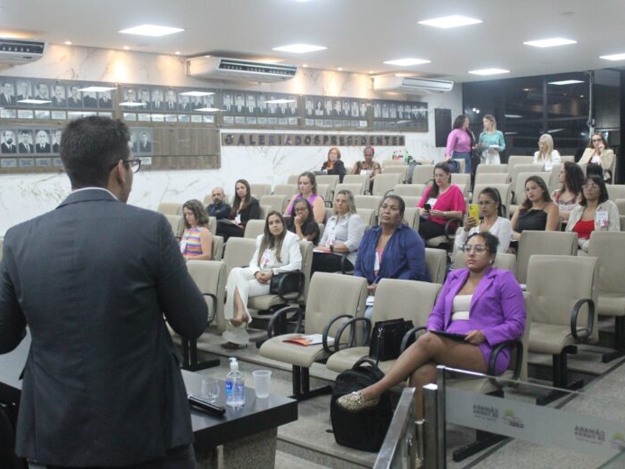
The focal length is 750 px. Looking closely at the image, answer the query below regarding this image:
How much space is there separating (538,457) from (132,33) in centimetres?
841

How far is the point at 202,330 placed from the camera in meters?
1.77

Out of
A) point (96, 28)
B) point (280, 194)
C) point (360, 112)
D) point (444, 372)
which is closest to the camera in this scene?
point (444, 372)

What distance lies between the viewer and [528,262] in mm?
5701

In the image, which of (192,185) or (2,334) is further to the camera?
(192,185)

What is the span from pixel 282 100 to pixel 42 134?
15.0ft

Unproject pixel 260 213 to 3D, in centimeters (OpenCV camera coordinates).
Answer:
(-63, -26, 909)

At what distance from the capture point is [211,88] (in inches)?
474

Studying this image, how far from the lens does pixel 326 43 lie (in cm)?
1106

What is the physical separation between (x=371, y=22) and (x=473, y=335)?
626 centimetres

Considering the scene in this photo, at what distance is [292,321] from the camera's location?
20.7 feet

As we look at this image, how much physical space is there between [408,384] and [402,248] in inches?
58.4

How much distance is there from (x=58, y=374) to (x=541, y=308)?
399cm

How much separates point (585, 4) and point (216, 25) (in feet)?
14.6

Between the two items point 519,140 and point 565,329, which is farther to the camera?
point 519,140

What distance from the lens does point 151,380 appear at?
1706mm

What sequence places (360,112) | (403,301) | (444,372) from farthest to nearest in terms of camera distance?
(360,112) > (403,301) > (444,372)

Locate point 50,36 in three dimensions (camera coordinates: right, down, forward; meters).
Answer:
(-3.37, -2.54, 9.59)

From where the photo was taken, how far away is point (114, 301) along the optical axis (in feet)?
5.42

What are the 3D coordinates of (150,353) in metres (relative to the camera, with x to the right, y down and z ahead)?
(-0.37, 0.27, 1.71)

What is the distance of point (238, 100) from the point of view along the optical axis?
12.4m

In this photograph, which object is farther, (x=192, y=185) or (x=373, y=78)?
(x=373, y=78)

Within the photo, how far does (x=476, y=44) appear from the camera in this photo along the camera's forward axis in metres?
11.6
